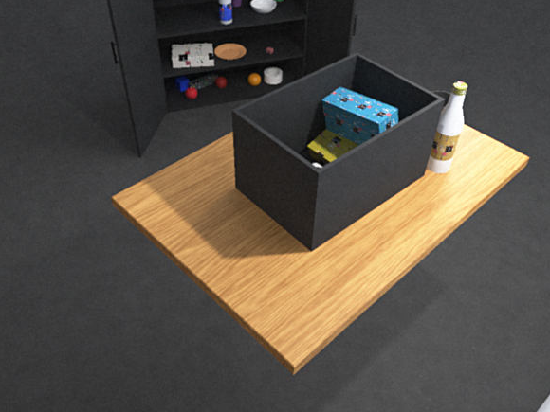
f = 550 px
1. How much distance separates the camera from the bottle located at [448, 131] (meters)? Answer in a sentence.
The camera is 1.26 m from the bottle located at [448, 131].
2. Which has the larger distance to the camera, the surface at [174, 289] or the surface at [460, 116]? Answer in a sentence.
The surface at [174, 289] is farther.
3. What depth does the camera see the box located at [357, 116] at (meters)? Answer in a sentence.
The box located at [357, 116] sits about 1.24 m away.
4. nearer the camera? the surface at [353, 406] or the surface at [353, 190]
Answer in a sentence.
I'd say the surface at [353, 190].
